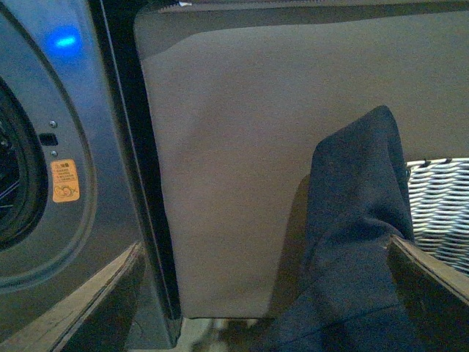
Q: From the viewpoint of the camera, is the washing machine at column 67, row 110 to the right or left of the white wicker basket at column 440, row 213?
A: left
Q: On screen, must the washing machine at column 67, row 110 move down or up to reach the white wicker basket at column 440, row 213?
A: down
